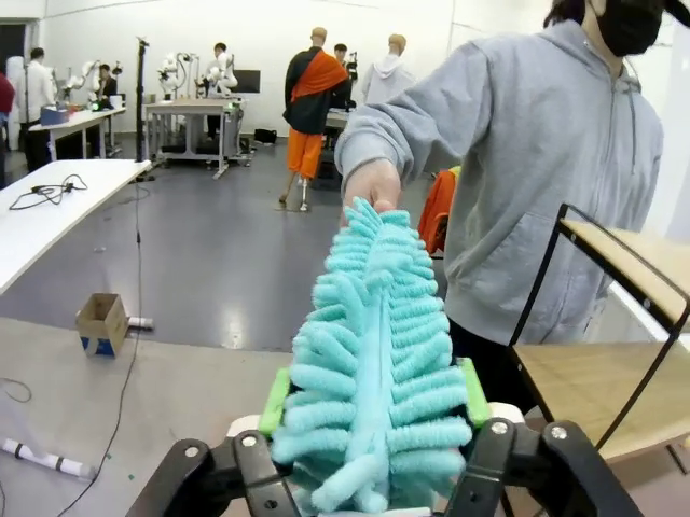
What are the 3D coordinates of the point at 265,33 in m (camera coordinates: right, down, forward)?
(-1.210, -3.484, 5.123)

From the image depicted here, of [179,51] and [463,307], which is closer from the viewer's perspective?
[463,307]

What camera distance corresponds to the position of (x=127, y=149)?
201.17 inches

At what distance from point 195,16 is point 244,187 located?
3171 millimetres

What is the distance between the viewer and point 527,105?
1.743ft

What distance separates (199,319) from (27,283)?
135.7cm

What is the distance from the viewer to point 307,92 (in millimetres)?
3149

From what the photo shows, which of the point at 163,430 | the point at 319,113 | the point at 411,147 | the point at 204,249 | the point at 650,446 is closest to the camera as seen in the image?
the point at 650,446

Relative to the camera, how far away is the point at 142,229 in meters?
2.983

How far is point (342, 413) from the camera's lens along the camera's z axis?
10.4 centimetres

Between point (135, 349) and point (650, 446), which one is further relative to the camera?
point (135, 349)

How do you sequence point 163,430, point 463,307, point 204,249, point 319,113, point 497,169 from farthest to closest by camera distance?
point 319,113 → point 204,249 → point 163,430 → point 463,307 → point 497,169

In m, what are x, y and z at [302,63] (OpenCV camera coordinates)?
(-0.370, -1.716, 3.019)

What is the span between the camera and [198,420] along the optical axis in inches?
58.40

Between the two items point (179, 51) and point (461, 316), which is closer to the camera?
point (461, 316)

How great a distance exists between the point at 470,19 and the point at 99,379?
6853mm

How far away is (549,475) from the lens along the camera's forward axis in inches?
3.48

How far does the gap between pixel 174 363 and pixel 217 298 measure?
63.4cm

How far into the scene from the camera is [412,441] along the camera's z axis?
96 millimetres

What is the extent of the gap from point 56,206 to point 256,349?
123.4 centimetres

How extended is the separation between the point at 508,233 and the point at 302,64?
9.798 ft

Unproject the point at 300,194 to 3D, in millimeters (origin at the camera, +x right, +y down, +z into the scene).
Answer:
(-460, -707, 3882)

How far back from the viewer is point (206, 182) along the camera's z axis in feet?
13.807
